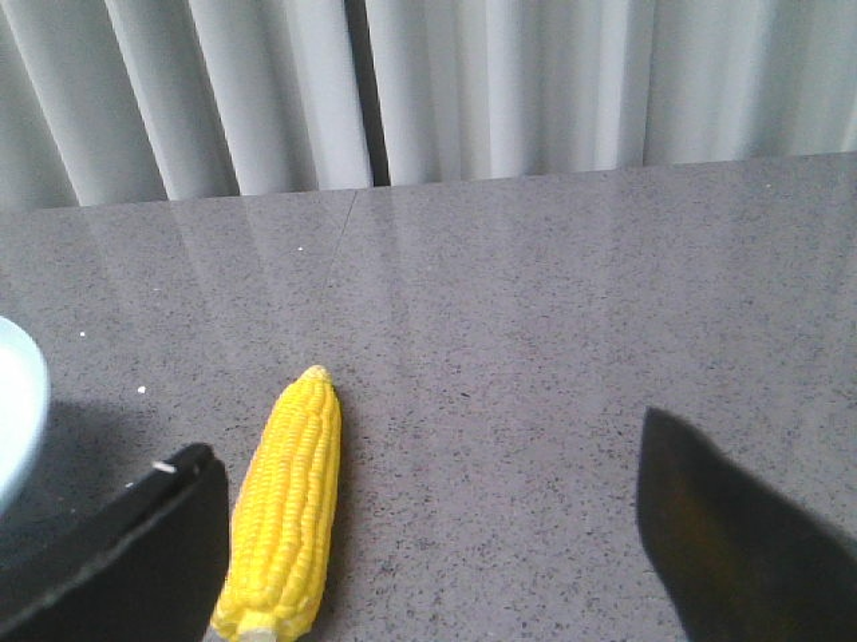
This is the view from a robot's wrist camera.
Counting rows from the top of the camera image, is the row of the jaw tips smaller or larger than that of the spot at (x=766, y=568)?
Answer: smaller
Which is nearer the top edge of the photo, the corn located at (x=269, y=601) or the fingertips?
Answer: the fingertips
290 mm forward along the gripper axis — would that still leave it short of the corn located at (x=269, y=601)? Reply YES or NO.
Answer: NO
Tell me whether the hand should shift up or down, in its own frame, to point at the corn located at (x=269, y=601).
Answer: down
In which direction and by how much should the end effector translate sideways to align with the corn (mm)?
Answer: 69 mm to the left
